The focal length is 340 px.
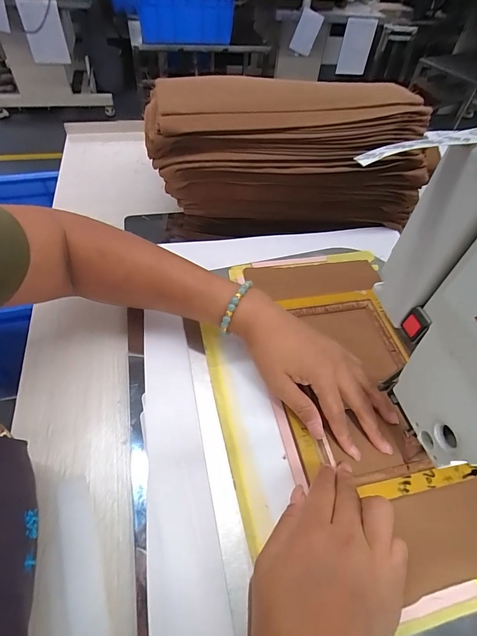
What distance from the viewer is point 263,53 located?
207.4 cm

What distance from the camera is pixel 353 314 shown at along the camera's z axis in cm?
41.9

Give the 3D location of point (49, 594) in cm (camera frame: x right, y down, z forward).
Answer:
(-13.8, 20.3, 24.9)

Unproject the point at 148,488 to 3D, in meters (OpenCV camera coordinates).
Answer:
(-0.078, 0.147, 0.293)

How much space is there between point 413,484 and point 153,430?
24.0cm

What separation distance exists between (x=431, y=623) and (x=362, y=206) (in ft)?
1.54

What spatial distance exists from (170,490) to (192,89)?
1.601 ft

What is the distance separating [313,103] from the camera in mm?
452

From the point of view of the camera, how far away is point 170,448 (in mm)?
311

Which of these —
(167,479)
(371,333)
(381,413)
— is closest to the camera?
(167,479)

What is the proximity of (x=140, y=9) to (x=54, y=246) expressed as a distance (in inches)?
100.19

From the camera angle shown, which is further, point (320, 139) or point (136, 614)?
point (320, 139)

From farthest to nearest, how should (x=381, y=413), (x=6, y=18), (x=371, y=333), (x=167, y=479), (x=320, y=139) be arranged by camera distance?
(x=6, y=18), (x=320, y=139), (x=371, y=333), (x=381, y=413), (x=167, y=479)

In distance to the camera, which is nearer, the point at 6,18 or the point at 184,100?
the point at 184,100

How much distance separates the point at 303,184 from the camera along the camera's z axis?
475 millimetres

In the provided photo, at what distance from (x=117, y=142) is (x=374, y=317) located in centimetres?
57.9

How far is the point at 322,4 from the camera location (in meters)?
2.10

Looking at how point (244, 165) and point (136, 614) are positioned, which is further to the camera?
point (244, 165)

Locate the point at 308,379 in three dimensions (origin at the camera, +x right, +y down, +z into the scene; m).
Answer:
(0.064, 0.055, 0.307)

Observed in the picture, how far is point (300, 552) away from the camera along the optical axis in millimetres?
216

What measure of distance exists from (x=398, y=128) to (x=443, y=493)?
43.7cm

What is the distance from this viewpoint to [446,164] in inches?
7.58

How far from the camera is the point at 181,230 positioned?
0.55 meters
